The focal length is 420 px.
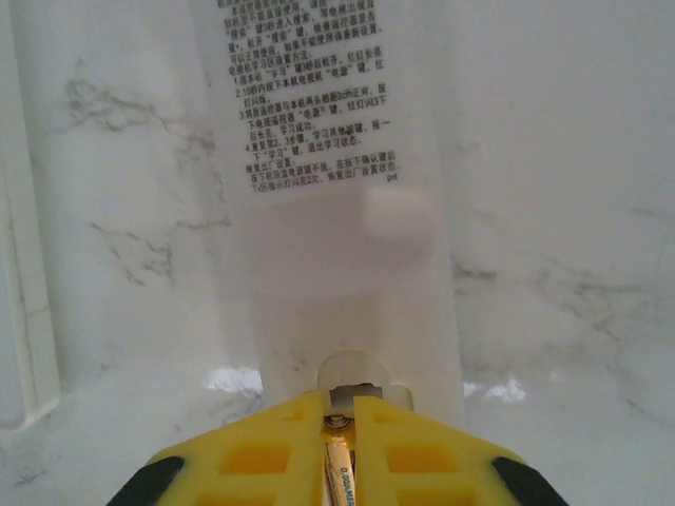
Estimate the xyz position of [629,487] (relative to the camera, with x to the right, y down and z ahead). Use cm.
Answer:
(7.6, 6.0, 10.7)

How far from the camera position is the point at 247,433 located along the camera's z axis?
7.1 centimetres

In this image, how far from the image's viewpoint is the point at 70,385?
0.441 ft

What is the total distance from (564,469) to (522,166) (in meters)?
0.081

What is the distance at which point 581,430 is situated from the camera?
0.350 ft

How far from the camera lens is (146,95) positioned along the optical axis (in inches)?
4.33

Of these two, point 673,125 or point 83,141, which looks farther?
point 83,141

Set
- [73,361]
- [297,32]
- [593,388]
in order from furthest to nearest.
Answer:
1. [73,361]
2. [593,388]
3. [297,32]

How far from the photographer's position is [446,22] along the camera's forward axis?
9.4cm

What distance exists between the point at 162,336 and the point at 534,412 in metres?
0.107

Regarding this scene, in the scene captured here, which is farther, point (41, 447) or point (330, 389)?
point (41, 447)

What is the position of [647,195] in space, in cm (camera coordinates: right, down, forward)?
(7.0, -1.4, 9.3)

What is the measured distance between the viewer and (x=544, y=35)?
0.091 m

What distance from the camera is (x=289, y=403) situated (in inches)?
3.32

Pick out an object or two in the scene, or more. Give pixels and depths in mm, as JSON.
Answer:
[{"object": "small gold-toned cylindrical battery", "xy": [340, 468], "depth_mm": 98}, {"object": "white marble counter", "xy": [559, 317], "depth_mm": 102}]

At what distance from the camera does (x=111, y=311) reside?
126mm

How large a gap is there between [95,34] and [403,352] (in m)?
0.116

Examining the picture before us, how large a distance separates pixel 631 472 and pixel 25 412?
0.552 feet
